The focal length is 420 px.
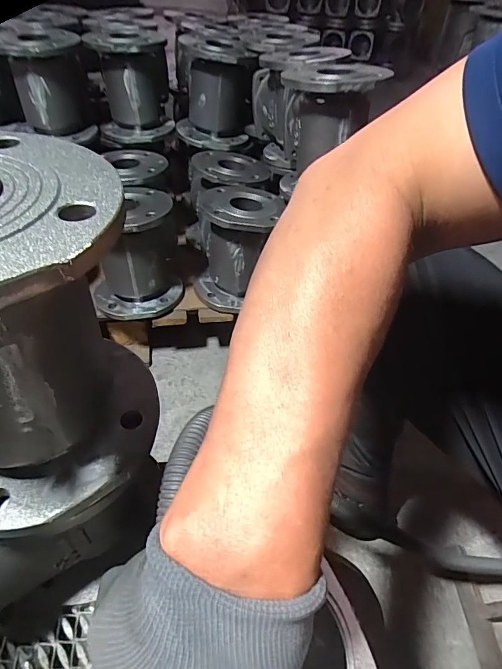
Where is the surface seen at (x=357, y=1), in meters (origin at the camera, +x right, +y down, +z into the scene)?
(0.468, -1.459, 1.836)

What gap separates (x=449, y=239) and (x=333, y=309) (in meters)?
0.088

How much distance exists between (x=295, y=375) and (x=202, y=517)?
7.2cm

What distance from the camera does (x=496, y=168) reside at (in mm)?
193

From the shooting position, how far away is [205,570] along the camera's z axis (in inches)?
6.37

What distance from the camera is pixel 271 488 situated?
169 millimetres

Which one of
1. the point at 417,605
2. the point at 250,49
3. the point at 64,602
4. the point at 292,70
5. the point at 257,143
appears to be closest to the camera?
the point at 64,602

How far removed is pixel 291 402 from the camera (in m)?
0.186

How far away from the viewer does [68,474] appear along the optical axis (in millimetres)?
304

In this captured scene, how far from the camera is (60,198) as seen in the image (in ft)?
0.719

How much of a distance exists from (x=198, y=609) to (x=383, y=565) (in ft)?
2.019

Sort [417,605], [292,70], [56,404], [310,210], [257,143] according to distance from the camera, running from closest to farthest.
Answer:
[310,210] < [56,404] < [417,605] < [292,70] < [257,143]

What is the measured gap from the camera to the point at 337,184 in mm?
227

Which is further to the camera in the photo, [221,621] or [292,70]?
[292,70]

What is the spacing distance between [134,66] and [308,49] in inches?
13.54

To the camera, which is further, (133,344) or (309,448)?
(133,344)

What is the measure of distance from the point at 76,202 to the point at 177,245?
0.836 m

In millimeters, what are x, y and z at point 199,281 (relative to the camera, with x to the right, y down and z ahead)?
(-111, -114, 906)

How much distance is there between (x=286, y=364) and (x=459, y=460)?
406mm

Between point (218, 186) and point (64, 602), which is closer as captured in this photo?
point (64, 602)

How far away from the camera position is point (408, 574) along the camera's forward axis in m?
0.658

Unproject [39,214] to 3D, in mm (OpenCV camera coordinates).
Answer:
(-103, -58, 204)

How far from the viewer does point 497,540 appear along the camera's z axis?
2.317 feet
